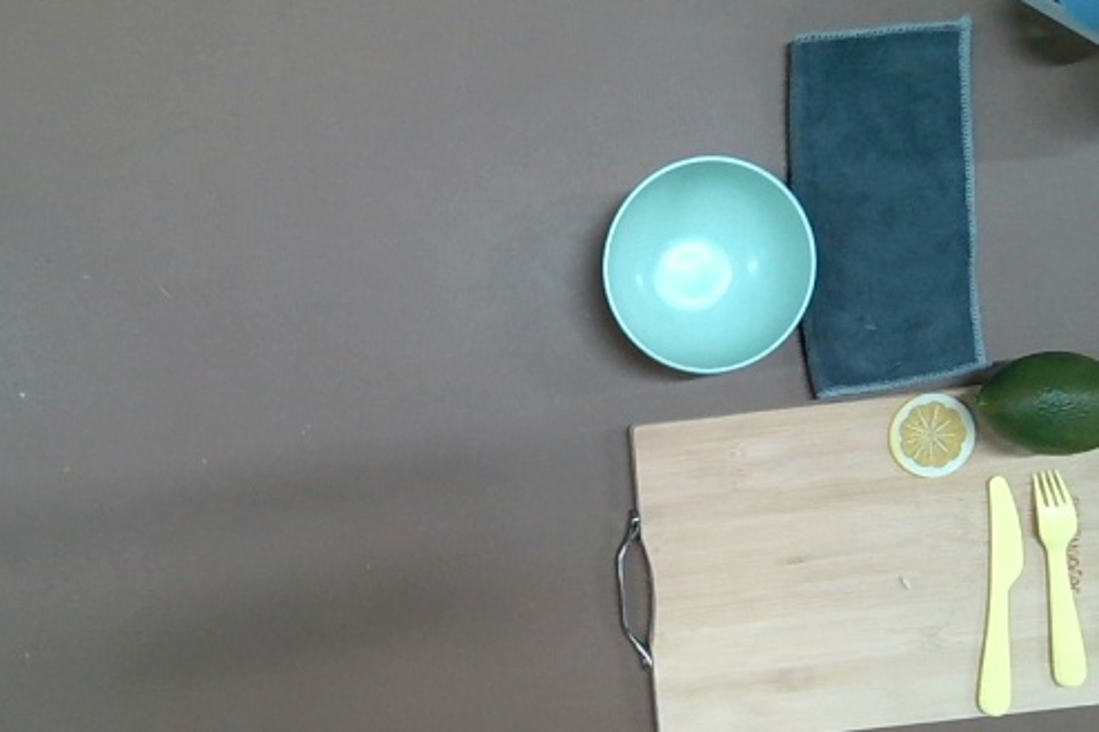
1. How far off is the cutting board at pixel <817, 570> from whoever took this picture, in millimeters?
602mm.
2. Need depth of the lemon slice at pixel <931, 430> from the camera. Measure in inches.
23.1in.
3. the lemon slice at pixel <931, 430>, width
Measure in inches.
2.3in.
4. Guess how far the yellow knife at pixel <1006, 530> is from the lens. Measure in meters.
0.597m.
